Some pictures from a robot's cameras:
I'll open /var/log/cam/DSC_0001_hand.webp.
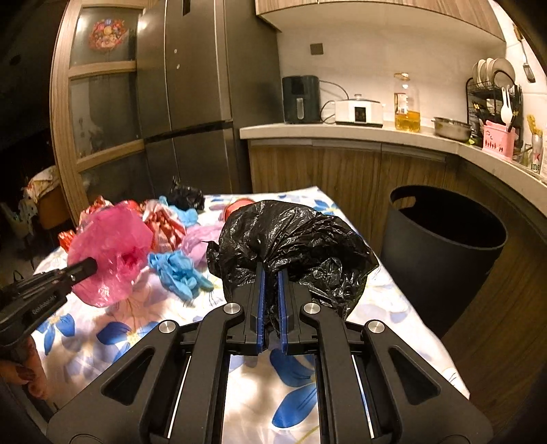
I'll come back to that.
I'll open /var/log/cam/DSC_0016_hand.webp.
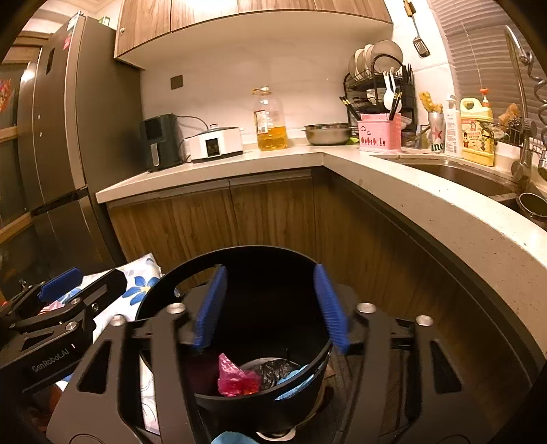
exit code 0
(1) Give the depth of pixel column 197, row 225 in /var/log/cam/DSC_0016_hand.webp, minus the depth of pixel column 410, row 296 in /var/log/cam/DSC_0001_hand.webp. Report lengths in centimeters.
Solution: 55.0 centimeters.
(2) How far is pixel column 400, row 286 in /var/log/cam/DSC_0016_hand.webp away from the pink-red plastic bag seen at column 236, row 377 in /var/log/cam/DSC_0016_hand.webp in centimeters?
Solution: 32.3 centimeters.
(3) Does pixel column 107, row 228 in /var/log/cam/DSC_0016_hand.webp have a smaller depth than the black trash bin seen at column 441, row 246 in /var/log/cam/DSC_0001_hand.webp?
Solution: No.
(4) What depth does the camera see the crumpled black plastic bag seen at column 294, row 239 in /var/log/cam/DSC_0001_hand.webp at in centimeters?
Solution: 12.6 centimeters.
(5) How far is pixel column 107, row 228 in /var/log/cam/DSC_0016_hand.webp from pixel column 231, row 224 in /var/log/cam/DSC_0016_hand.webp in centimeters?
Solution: 61.9 centimeters.
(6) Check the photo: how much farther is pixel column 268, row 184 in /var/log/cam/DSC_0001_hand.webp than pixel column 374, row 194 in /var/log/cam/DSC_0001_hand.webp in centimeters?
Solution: 21.2 centimeters.
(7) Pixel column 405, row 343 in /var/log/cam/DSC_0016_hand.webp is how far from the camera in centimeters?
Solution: 6.0 centimeters.
